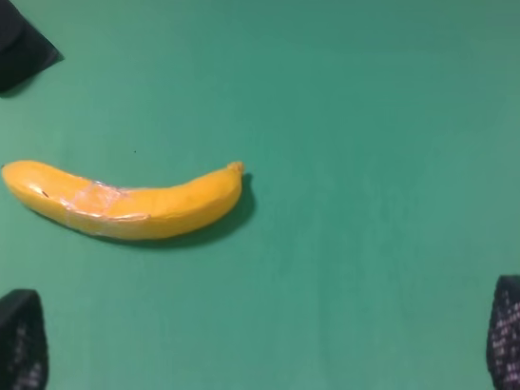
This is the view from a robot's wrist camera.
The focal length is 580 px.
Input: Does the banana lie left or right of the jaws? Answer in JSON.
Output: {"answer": "left"}
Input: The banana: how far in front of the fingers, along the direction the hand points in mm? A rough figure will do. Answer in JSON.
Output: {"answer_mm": 265}
